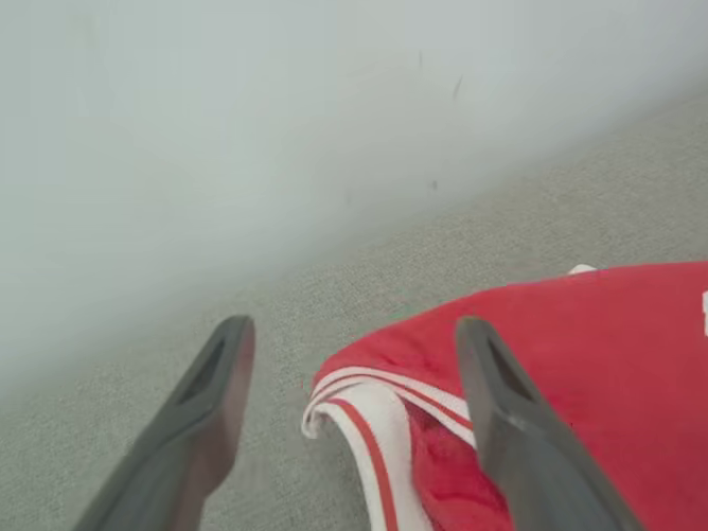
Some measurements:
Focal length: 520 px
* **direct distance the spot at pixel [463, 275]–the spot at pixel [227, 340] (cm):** 22.8
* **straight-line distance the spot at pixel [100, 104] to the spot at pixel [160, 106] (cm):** 4.1
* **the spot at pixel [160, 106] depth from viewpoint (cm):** 37.5
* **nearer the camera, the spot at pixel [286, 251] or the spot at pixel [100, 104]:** spot at pixel [100, 104]
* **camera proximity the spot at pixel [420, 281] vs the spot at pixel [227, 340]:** spot at pixel [227, 340]
